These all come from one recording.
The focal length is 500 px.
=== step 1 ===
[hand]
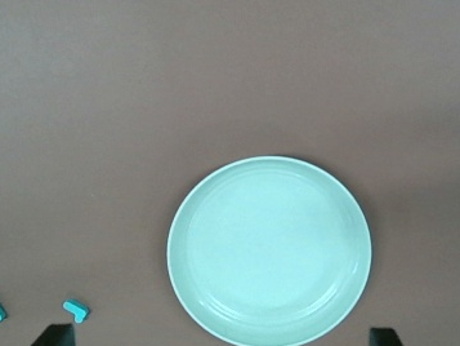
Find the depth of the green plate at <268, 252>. Around 506 mm.
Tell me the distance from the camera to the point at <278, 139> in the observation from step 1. Around 484 mm.
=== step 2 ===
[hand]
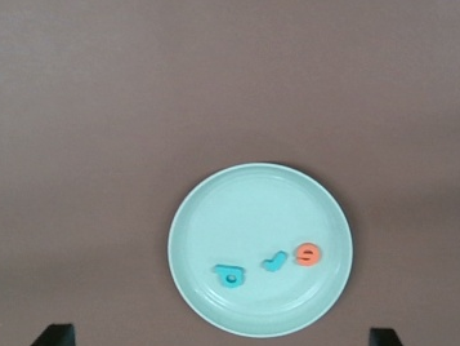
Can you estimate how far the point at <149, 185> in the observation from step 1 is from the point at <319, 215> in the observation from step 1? Around 171 mm.
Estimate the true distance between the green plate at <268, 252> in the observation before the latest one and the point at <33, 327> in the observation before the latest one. Around 262 mm.
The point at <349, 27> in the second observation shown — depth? Around 501 mm.
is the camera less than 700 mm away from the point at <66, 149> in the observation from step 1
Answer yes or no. Yes.
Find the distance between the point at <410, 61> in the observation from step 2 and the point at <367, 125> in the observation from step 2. Around 79 mm.
